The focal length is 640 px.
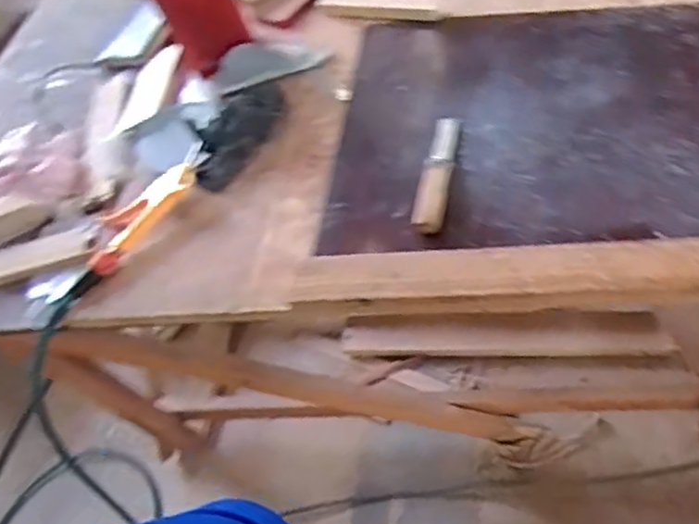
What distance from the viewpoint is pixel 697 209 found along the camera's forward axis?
25.81 inches

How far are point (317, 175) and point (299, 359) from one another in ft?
2.513

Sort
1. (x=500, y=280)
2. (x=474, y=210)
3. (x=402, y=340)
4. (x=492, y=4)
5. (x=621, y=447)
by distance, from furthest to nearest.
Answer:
(x=402, y=340)
(x=621, y=447)
(x=492, y=4)
(x=474, y=210)
(x=500, y=280)

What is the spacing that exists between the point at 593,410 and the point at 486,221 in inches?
29.02

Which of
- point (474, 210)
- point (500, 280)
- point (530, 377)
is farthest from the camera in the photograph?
point (530, 377)

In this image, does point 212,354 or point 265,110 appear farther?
point 212,354

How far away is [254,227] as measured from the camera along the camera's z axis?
0.837 metres

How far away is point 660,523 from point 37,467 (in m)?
1.309

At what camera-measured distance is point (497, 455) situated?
1316 mm

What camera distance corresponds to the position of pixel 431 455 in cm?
138.5

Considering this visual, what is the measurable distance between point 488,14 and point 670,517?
0.975 metres

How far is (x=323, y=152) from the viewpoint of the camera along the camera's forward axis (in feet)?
2.956

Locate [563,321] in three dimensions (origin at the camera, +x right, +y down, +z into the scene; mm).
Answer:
(527, 151, 1521)

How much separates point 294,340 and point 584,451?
2.266 feet

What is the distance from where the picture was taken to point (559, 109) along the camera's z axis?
80.8 cm

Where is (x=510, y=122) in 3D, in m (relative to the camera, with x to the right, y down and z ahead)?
(0.212, -0.184, 0.818)

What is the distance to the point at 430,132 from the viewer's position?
855 mm

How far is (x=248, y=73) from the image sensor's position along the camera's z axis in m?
0.955

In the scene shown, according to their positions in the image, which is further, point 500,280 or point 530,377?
point 530,377

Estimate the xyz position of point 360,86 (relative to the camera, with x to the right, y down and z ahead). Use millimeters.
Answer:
(20, -256, 947)

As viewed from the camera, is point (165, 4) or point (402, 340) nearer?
point (165, 4)

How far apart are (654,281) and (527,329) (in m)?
0.926

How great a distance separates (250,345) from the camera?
1.563m
